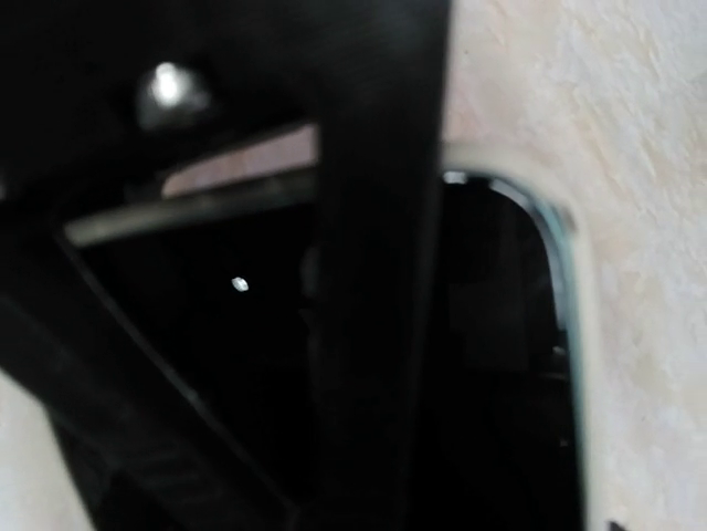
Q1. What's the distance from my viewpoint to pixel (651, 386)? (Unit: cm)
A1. 25.4 cm from the camera.

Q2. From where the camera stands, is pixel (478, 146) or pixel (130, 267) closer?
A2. The closer one is pixel (130, 267).

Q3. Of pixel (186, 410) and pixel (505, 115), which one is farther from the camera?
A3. My answer is pixel (505, 115).

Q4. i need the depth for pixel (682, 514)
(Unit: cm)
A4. The depth is 24.2 cm.

